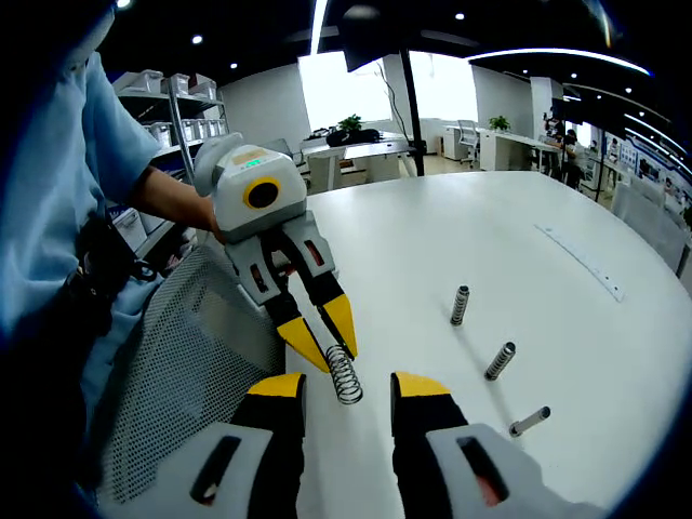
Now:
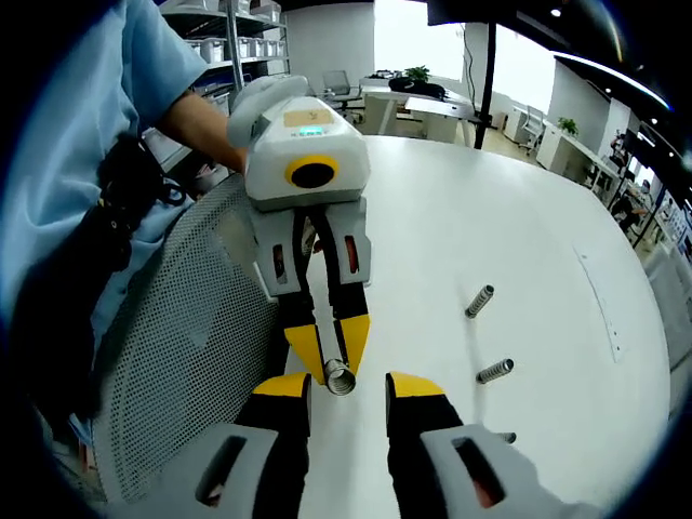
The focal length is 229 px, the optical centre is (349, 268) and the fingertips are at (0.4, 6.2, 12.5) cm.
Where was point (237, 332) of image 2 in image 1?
[230, 404]
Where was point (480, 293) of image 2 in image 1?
[457, 297]
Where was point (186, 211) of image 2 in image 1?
[161, 285]
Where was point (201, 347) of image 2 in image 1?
[197, 417]
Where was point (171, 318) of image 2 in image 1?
[161, 390]
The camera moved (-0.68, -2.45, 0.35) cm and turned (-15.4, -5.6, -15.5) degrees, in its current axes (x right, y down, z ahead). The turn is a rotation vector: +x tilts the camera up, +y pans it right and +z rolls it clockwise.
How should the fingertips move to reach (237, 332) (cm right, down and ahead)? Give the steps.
Match in image 1: (230, 404)
Lens distortion: too large to triangulate
Depth by eye ≈ 22.8 cm
Right of the camera ≈ -12.7 cm
Down from the camera ≈ 7.2 cm
Offset = (right, down, depth) − fingertips = (-12.7, 7.2, 22.8) − (0.4, 6.2, 12.5) = (-13.1, 1.0, 10.3) cm
Would closing now pinch that exact spot? no
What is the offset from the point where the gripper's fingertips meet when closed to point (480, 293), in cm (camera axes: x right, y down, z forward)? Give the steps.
Match in image 1: (457, 297)
Lens distortion: large, but it has little effect on this depth
With the camera's turn undone = (457, 297) rotated by (15.4, 5.6, 15.5) degrees = (480, 268)
Disparity in y = 268 − 293 = -25 px
Pixels from centre = 268 − 268 = 0 px
Depth = (focal length × move down − pixels from centre × move ahead) / disparity = (229 × (-2.45) − 0 × 0.35) / (-25) = (-561.05 − 0) / (-25) = -561.05 / (-25) = 22.4 cm
Right of the camera ≈ 14.5 cm
Down from the camera ≈ 2.8 cm
Offset = (right, down, depth) − fingertips = (14.5, 2.8, 22.4) − (0.4, 6.2, 12.5) = (14.1, -3.4, 9.9) cm
Would closing now pinch that exact spot? no
